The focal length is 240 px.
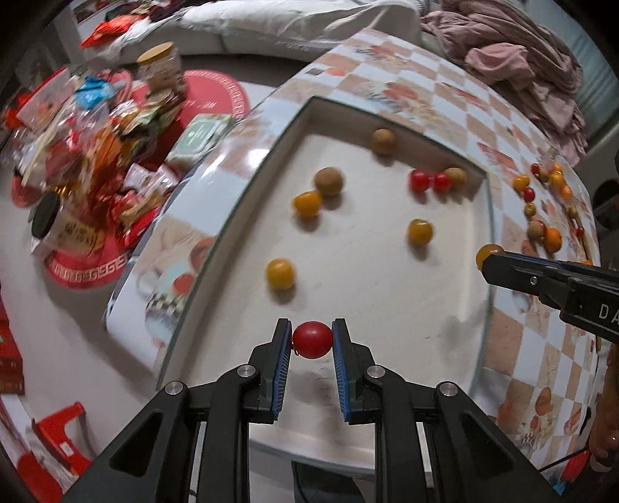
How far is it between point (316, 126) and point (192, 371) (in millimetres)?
259

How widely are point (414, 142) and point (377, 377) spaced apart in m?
0.229

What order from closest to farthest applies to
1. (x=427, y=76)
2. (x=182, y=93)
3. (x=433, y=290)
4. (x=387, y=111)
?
(x=433, y=290), (x=387, y=111), (x=427, y=76), (x=182, y=93)

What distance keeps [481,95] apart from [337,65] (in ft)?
1.099

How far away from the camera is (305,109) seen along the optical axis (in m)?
0.200

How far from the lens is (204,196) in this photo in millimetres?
195

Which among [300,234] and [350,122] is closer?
[300,234]

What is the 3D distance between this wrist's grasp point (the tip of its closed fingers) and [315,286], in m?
0.046

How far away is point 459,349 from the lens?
0.166 m

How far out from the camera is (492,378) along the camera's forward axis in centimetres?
16.8

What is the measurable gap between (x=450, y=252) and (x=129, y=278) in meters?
0.294

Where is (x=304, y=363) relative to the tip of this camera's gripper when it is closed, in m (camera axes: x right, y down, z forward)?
(-0.005, 0.034, 0.025)

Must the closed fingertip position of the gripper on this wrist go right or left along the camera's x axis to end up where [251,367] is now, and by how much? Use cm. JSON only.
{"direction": "left", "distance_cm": 2.2}

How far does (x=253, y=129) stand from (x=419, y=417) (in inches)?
10.70

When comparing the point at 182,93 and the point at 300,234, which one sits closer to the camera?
the point at 300,234

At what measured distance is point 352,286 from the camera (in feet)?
0.574

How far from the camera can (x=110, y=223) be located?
12.82 inches

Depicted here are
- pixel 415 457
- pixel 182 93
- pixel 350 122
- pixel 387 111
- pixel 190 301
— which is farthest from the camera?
pixel 182 93

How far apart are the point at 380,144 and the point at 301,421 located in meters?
0.249

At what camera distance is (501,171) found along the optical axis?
9.77 inches

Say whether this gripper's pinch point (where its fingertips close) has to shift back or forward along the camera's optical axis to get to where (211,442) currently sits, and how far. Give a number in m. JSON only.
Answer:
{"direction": "back", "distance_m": 0.086}

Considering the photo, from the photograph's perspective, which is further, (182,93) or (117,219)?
(182,93)

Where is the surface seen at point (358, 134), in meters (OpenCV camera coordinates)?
(0.050, -0.139, 0.224)

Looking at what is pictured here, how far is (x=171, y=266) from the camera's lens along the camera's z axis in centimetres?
17.3

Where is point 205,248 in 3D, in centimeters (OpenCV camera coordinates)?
(-8.6, -1.2, 18.0)

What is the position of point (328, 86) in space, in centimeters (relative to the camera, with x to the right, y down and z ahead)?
(2.3, -23.8, 25.6)

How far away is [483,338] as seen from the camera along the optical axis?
143 millimetres
